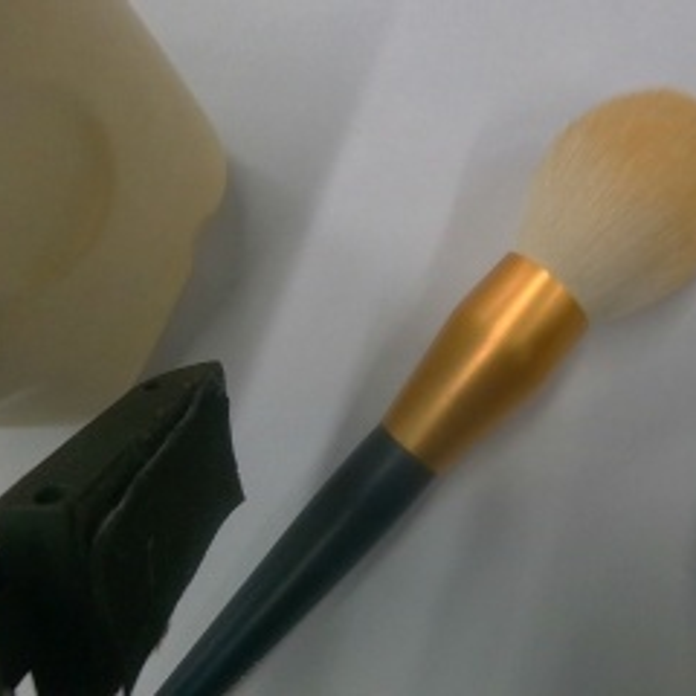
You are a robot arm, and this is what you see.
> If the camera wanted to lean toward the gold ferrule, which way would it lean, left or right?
right
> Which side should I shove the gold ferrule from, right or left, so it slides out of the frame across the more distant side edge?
right
